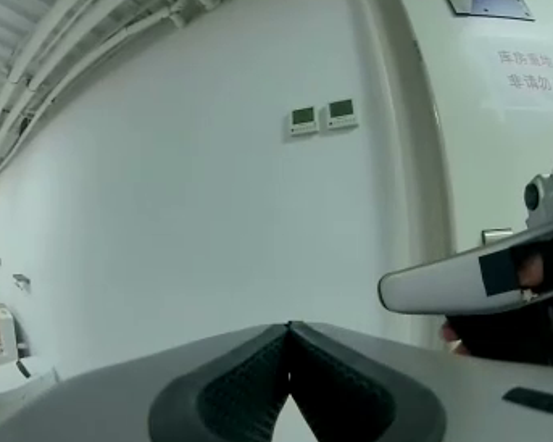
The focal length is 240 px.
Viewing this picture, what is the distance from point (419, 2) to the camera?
48.6 centimetres

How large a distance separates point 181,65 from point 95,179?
2.521ft

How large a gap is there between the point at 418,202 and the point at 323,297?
336 mm

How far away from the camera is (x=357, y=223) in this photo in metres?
0.598

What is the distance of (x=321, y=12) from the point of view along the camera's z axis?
0.690m

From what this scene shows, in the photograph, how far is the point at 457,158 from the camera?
44.8cm

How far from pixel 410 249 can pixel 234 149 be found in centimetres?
60.1

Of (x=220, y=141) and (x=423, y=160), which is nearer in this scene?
(x=423, y=160)

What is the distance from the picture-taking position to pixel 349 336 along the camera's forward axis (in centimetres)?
9.6

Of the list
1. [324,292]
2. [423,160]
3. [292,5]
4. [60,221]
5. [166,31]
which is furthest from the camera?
[60,221]

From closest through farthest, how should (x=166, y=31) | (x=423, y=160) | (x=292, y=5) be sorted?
(x=423, y=160) → (x=292, y=5) → (x=166, y=31)

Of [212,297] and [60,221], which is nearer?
[212,297]

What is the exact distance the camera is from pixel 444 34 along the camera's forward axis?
0.463m

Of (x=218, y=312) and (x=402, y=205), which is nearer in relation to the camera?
(x=402, y=205)

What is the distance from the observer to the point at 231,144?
2.570 feet

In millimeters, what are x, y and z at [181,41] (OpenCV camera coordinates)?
(-481, -888, 987)

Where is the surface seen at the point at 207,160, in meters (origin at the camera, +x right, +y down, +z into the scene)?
(-0.244, -0.211, 0.820)

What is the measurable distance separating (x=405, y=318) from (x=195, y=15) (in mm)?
1546

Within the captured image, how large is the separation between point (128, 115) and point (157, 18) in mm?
527

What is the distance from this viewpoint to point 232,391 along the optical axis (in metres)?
0.071

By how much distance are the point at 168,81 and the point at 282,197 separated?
32.73 inches

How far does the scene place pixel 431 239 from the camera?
503 millimetres

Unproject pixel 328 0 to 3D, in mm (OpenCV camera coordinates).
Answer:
(186, -806, 683)
